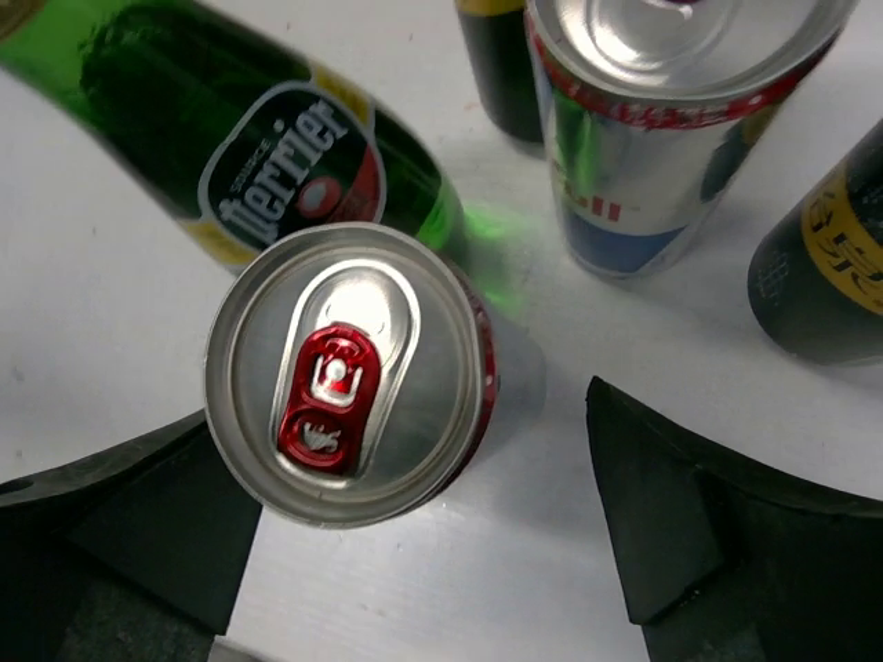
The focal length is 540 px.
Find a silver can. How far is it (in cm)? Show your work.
Location: (353, 362)
Edges: (250, 490), (443, 264)
Apparent size = √((443 - 250)² + (490 - 264)²) = 297 px
True size ≈ 5.0 cm
Depth = focal length · true size / apparent size = 540 · 5.0 / 297 = 9.1 cm
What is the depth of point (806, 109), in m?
0.20
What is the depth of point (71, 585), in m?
0.07
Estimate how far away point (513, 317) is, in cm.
21.9
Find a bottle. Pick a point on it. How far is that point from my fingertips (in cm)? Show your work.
Where the fingertips would meet: at (433, 395), depth ≈ 14.9 cm
Bottle: at (246, 138), depth ≈ 9.8 cm
Forward = object depth - fingertip depth = 9.8 - 14.9 = -5.1 cm
Right of the fingertips ≈ -3.2 cm
Down from the fingertips ≈ -5.3 cm
Distance = √(forward² + right² + down²) = √((-5.1)² + (-3.2)² + (-5.3)²) = 8.0 cm
